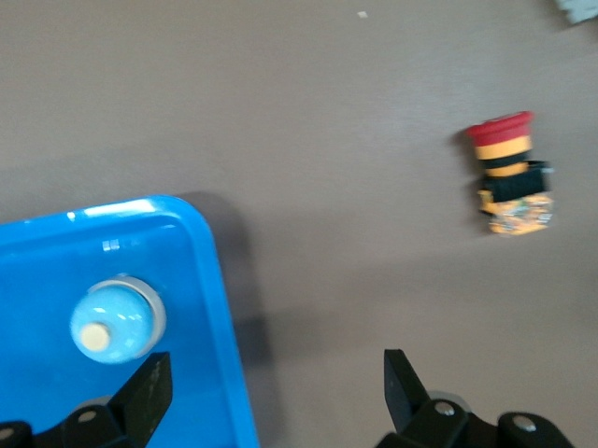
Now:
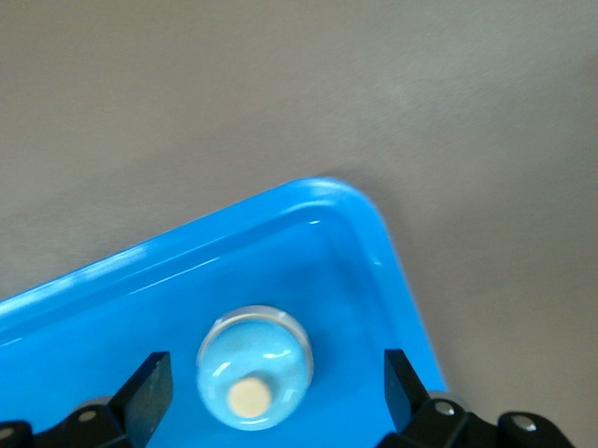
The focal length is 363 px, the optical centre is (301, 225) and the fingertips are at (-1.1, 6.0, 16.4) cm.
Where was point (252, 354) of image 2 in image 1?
[110, 309]
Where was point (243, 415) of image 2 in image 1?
[87, 347]
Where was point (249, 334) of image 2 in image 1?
[115, 296]
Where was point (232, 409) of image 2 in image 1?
[82, 341]
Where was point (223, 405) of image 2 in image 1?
[79, 337]
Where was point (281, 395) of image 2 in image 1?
[121, 341]
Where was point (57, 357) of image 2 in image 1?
out of view
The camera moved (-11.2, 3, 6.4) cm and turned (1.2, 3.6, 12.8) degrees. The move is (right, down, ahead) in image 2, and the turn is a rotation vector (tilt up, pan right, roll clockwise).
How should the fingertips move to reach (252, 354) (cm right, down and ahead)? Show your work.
Match in image 1: (110, 309)
Lens distortion: small
Corrected for the turn = (110, 309) rotated by (-1.2, -3.6, -12.8) degrees = (104, 365)
Shift in x = 104 - 252 = -148 px
Pixels from centre = 104 - 301 = -197 px
Depth = (focal length × move right - pixels from centre × move ahead) / shift = (363 × (-11.2) - (-197) × 6.4) / (-148) = (-4065.6 - (-1260.8)) / (-148) = -2804.8 / (-148) = 19.0 cm
Right of the camera = (x - centre x) × depth / focal length = (252 - 301) × 19.0 / 363 = -2.6 cm
Down from the camera = (y - centre y) × depth / focal length = (354 - 225) × 19.0 / 363 = 6.8 cm
From the fingertips = (right, down, depth) - fingertips = (-2.6, 6.8, 19.0) - (-1.1, 6.0, 16.4) = (-1.5, 0.8, 2.6) cm
Between the fingers? no
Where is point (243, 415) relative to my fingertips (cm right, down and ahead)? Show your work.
Match in image 1: (87, 347)
Lens distortion: small
Corrected for the turn = (87, 347) rotated by (-1.2, -3.6, -12.8) degrees = (89, 410)
Shift in x = 89 - 243 = -154 px
Pixels from centre = 89 - 301 = -212 px
Depth = (focal length × move right - pixels from centre × move ahead) / shift = (363 × (-11.2) - (-212) × 6.4) / (-154) = (-4065.6 - (-1356.8)) / (-154) = -2708.8 / (-154) = 17.6 cm
Right of the camera = (x - centre x) × depth / focal length = (243 - 301) × 17.6 / 363 = -2.8 cm
Down from the camera = (y - centre y) × depth / focal length = (415 - 225) × 17.6 / 363 = 9.2 cm
From the fingertips = (right, down, depth) - fingertips = (-2.8, 9.2, 17.6) - (-1.1, 6.0, 16.4) = (-1.7, 3.2, 1.2) cm
Between the fingers? no
